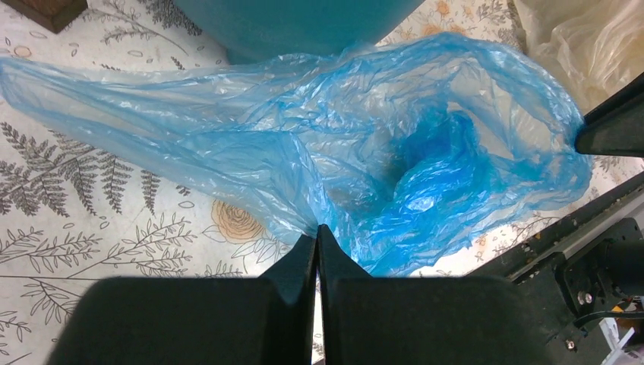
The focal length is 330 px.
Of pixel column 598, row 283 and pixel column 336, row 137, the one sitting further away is pixel column 598, row 283.
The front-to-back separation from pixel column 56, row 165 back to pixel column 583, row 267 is 181 mm.
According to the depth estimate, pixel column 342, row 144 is 221 mm from the camera.
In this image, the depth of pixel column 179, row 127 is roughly 203 mm.
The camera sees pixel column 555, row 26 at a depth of 417 mm.
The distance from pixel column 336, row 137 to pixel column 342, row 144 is 7 mm.
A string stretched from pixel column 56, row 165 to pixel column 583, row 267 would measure 494 mm.
